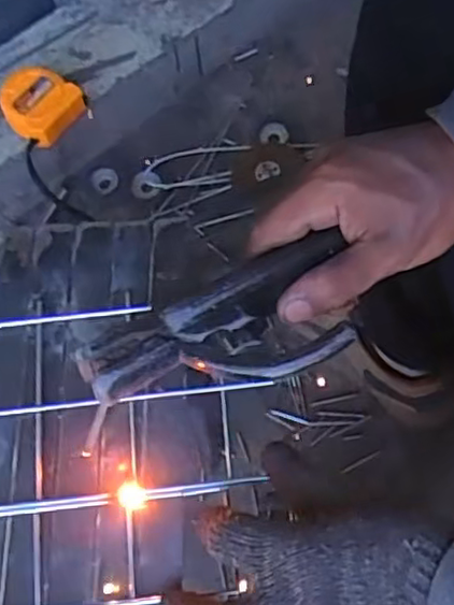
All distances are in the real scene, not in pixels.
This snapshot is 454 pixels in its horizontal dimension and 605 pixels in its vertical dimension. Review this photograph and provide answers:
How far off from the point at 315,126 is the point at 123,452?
677mm

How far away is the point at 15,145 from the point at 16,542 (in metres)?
0.564

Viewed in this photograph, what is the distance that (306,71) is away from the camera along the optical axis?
38.79 inches

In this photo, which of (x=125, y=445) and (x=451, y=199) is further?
(x=125, y=445)

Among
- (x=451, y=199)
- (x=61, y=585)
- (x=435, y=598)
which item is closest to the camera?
(x=435, y=598)

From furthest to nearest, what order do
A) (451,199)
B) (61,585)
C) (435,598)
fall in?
(61,585)
(451,199)
(435,598)

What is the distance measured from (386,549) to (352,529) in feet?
0.062

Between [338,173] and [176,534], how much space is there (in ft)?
0.702

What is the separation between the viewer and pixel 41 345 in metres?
0.444

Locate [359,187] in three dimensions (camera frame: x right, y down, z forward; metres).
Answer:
(0.065, -0.055, 0.346)

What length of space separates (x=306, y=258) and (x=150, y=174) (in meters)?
0.580

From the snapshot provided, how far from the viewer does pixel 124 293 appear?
44.6 cm

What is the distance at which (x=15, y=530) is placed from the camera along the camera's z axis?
39.8 cm

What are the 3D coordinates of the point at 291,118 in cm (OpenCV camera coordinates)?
(8.9, -24.7, 97.7)

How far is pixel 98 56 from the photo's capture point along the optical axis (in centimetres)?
90.0

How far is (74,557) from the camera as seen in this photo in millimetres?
393

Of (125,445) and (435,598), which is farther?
(125,445)

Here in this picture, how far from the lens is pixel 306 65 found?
985 millimetres

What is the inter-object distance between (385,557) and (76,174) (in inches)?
28.54

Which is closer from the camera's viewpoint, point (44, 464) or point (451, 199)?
point (451, 199)

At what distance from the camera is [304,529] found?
33.4cm

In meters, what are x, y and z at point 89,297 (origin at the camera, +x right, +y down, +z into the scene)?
(-0.083, -0.002, 0.444)

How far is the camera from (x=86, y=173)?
933 millimetres
